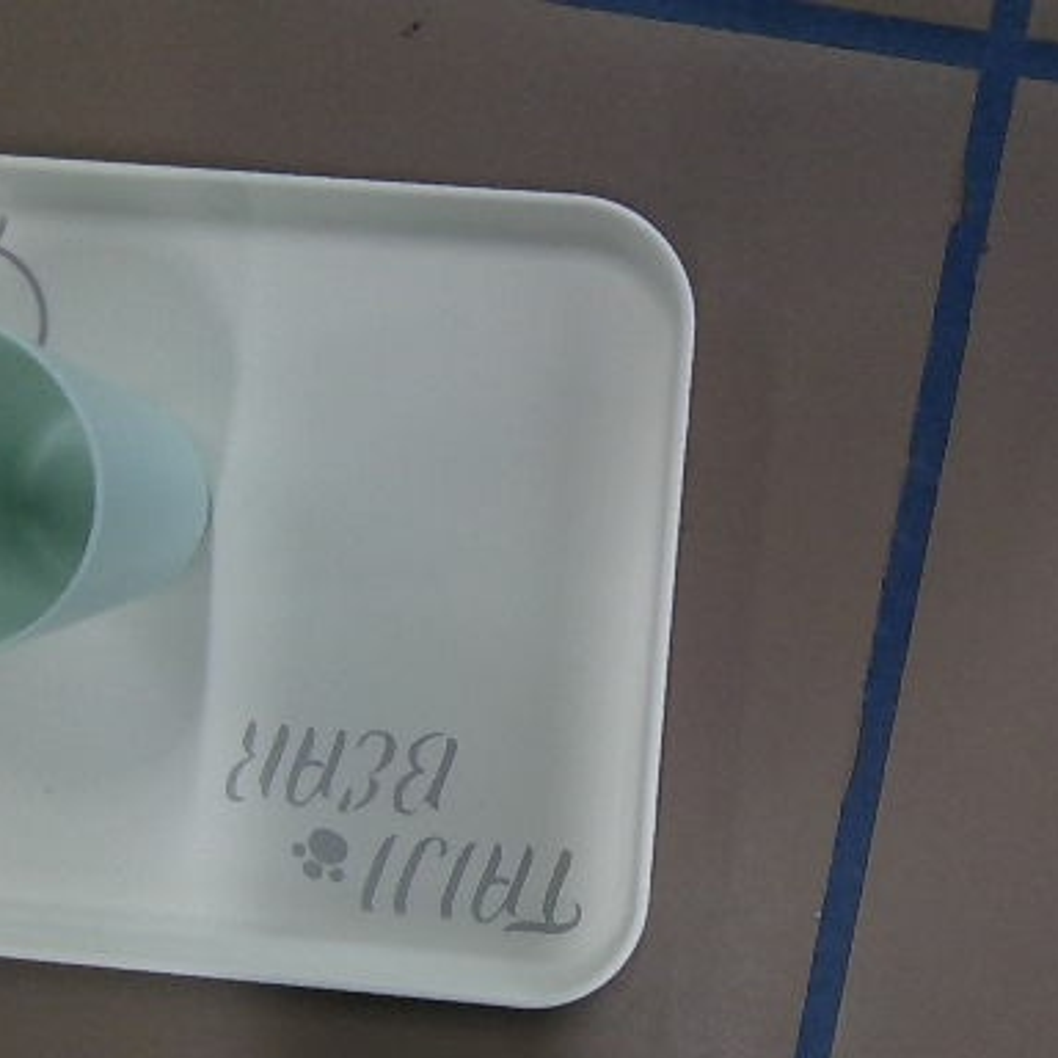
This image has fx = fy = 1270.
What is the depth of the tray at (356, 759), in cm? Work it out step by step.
Physical size ≈ 22.5 cm
Edge pixels: (195, 973), (249, 176)
Size in pixels = √((249 - 195)² + (973 - 176)²) = 799 px
Distance = focal length · physical size / size in pixels = 1270 · 22.5 / 799 = 35.8 cm
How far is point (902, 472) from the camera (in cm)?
35.2
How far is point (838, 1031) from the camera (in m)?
0.367
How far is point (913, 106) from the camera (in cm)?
34.3
